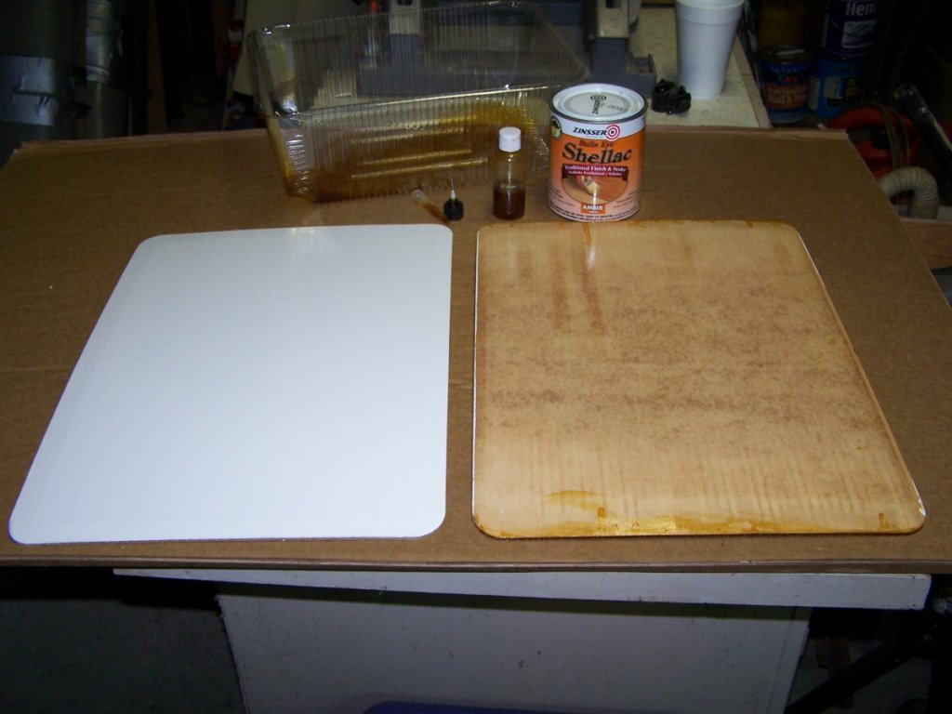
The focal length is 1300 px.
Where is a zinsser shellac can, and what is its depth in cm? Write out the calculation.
Location: (596, 152)
Edge pixels: (591, 220), (601, 84)
Apparent span = sqrt((601 - 591)**2 + (220 - 84)**2) = 136 px
Physical span ~ 14.6 cm
Distance = focal length * physical span / apparent span = 1300 * 14.6 / 136 = 139.6 cm
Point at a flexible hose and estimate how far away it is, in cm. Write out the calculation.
Location: (917, 188)
Edge pixels: (889, 172), (938, 207)
Apparent span = sqrt((938 - 889)**2 + (207 - 172)**2) = 60 px
Physical span ~ 8.0 cm
Distance = focal length * physical span / apparent span = 1300 * 8.0 / 60 = 173.3 cm
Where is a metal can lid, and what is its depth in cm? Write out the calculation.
Location: (598, 103)
Edge pixels: (552, 102), (644, 104)
Apparent span = sqrt((644 - 552)**2 + (104 - 102)**2) = 92 px
Physical span ~ 9.9 cm
Distance = focal length * physical span / apparent span = 1300 * 9.9 / 92 = 139.9 cm
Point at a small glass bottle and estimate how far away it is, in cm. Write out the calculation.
Location: (509, 176)
Edge pixels: (508, 220), (509, 126)
Apparent span = sqrt((509 - 508)**2 + (220 - 126)**2) = 94 px
Physical span ~ 10.4 cm
Distance = focal length * physical span / apparent span = 1300 * 10.4 / 94 = 143.8 cm
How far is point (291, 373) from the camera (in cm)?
126.4
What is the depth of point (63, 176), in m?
1.548
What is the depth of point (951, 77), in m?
2.472
